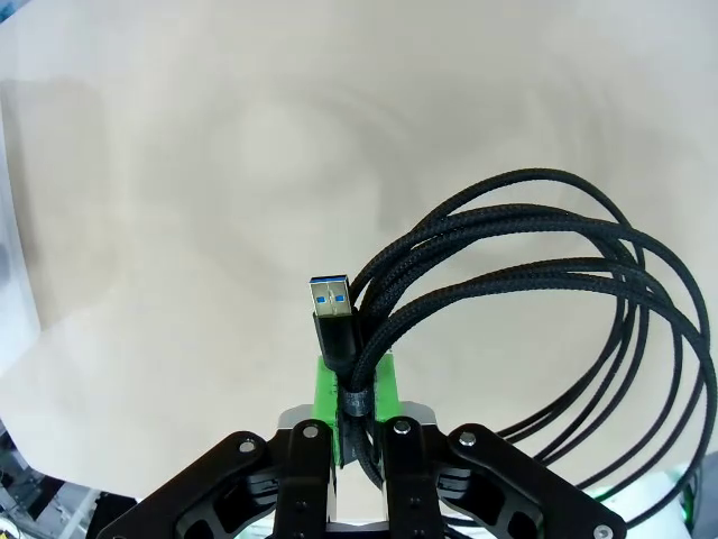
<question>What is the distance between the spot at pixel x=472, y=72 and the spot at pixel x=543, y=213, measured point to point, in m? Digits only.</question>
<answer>0.170</answer>
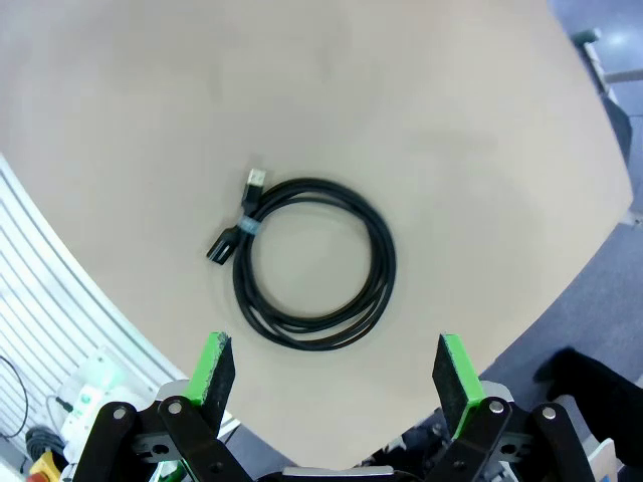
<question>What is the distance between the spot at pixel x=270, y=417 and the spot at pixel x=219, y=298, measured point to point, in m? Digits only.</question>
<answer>0.148</answer>
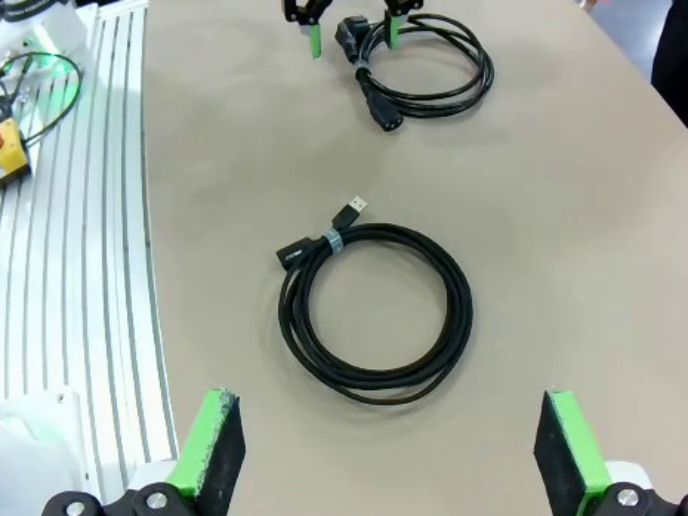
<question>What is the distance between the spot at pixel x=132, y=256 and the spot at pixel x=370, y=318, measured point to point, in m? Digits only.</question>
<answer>0.361</answer>
